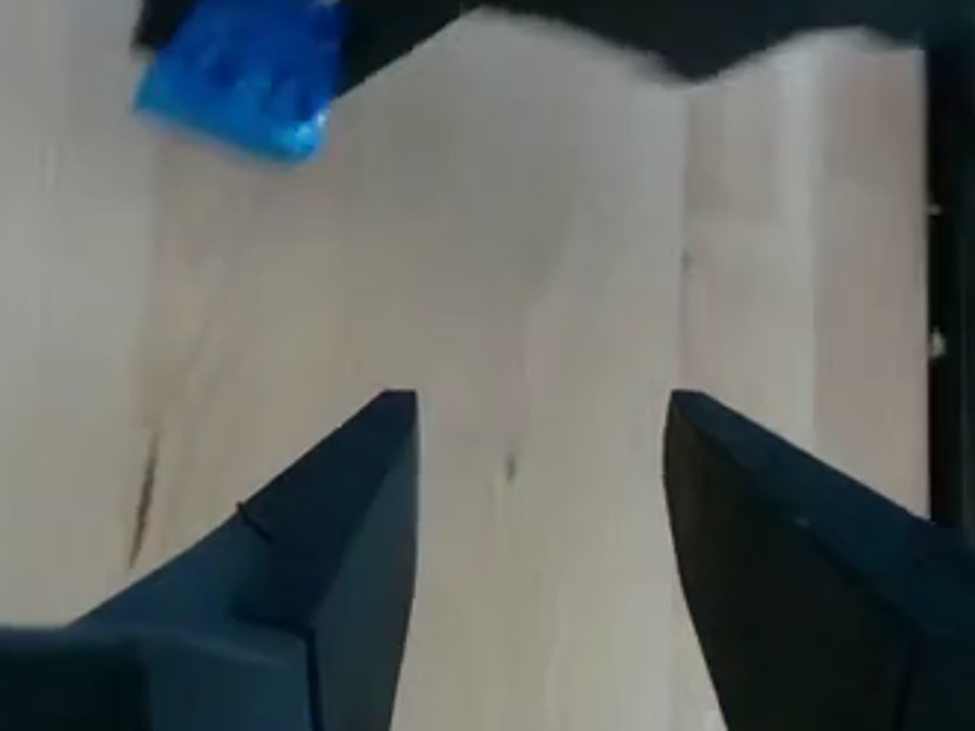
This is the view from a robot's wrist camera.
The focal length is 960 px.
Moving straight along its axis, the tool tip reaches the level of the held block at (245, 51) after 0.091 metres.
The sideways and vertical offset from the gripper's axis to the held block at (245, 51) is 0.049 metres left and 0.030 metres up.
